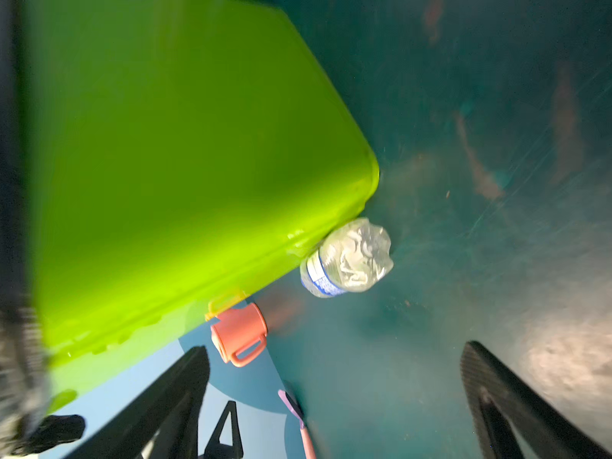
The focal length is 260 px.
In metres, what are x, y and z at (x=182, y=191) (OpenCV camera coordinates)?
(-0.065, -0.019, 0.142)

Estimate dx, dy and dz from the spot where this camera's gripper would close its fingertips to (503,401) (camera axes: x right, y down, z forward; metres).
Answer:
(0.049, 0.001, -0.026)

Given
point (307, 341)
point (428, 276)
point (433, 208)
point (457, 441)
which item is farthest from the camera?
point (307, 341)

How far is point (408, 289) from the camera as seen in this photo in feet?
0.782

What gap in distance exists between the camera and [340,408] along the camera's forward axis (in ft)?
1.522

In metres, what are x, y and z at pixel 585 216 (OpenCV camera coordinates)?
(0.143, -0.006, 0.120)

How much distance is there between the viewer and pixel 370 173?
8.43 inches

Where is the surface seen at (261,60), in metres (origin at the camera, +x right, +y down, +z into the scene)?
(-0.036, -0.129, 0.205)

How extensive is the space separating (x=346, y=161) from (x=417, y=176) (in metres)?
0.056

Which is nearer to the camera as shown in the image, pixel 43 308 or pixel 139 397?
pixel 139 397

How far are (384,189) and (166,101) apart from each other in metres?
0.172

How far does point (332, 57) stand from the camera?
0.737ft

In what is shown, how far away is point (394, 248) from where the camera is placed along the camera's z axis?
0.778 ft

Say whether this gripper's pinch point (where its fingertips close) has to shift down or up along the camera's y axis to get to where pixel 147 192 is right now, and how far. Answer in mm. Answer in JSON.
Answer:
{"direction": "up", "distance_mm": 62}

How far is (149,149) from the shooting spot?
0.142 meters

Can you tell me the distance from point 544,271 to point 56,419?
1.503ft

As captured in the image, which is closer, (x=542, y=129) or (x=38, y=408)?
(x=542, y=129)

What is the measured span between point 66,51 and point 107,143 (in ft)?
0.190

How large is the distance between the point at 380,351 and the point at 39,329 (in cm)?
29.3

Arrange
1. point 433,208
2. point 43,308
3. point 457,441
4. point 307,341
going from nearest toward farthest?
point 43,308, point 433,208, point 457,441, point 307,341

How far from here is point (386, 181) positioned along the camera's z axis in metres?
0.219

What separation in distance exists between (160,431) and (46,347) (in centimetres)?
7.2

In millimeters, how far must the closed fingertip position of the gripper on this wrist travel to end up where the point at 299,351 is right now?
491

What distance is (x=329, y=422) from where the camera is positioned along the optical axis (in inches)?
20.98

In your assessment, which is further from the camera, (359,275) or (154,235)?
(359,275)

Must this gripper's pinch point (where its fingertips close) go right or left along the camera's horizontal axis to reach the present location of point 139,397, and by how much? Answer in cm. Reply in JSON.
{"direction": "left", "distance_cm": 5.1}

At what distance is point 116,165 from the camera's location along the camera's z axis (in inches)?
5.22
